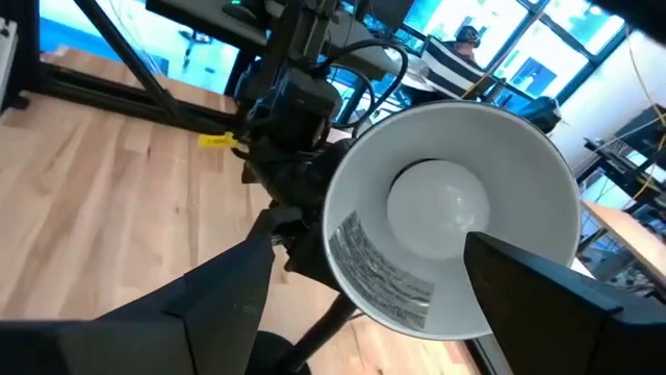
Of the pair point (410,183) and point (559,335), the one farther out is point (410,183).
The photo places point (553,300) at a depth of 7cm.
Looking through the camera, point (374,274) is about 20cm away.
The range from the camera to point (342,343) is 48cm.
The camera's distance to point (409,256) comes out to 22cm.
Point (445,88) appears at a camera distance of 249cm.
